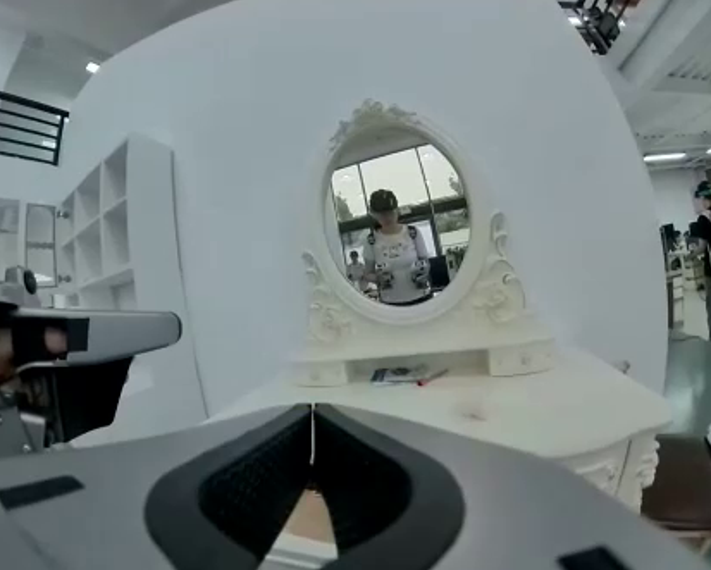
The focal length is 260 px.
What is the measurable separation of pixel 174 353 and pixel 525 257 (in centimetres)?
138.3

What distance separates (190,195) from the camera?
1043mm

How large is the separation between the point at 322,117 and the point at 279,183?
0.935 feet

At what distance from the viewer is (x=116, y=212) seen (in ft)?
2.916

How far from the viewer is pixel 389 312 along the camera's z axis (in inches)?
31.44

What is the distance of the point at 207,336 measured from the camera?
106.5 centimetres

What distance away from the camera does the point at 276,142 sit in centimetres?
88.0

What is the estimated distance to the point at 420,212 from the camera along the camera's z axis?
2.626 feet

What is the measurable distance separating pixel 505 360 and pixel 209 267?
3.705 ft

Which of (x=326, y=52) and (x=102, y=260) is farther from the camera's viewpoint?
(x=102, y=260)

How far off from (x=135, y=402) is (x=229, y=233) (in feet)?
2.636

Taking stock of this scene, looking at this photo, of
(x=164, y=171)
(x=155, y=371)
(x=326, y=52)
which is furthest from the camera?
(x=164, y=171)

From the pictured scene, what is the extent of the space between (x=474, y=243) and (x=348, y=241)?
1.266 feet

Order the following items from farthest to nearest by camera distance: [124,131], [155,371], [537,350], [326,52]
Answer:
[124,131], [155,371], [326,52], [537,350]

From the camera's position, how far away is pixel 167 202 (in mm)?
1029

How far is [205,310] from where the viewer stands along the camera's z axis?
105.6cm

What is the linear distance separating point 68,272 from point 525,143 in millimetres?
2459

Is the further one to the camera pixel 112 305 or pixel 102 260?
pixel 112 305

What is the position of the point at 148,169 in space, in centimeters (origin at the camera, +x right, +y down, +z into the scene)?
(-96.1, -55.2, 92.8)

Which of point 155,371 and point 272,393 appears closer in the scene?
point 272,393

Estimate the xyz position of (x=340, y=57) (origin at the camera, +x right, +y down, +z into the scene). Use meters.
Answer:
(-0.026, -0.845, 0.782)

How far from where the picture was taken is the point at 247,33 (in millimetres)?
890

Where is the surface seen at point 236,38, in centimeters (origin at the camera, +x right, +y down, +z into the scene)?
(-54.3, -124.5, 90.7)
